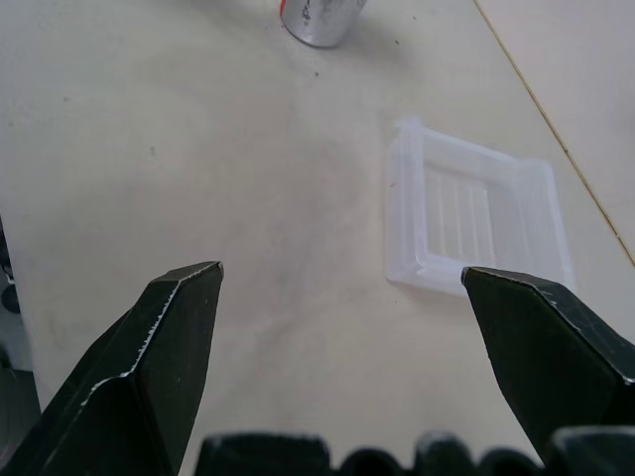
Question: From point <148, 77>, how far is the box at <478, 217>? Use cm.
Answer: 22.5 cm

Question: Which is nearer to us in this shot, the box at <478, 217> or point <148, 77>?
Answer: Point <148, 77>

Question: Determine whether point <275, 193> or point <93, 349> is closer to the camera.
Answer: Point <93, 349>

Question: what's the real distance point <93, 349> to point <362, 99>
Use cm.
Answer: 25.3 cm

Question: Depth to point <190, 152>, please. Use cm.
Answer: 21.5 cm

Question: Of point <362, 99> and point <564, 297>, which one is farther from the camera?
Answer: Point <362, 99>

